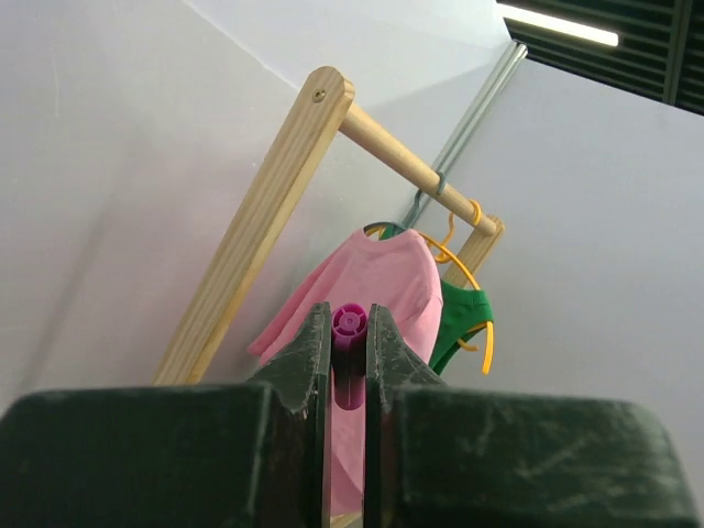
[INFO] closest between the point at x=536, y=381 and the point at x=213, y=279: the point at x=213, y=279
[INFO] camera depth of the point at x=227, y=299: 38.2cm
[INFO] viewer distance to the point at x=686, y=48: 223.4cm
[INFO] depth at the point at x=476, y=166: 93.0cm
[INFO] farther object (the point at x=210, y=42 | the point at x=455, y=99): the point at x=455, y=99
[INFO] distance from the point at x=455, y=99 to the point at x=686, y=48: 216.4cm
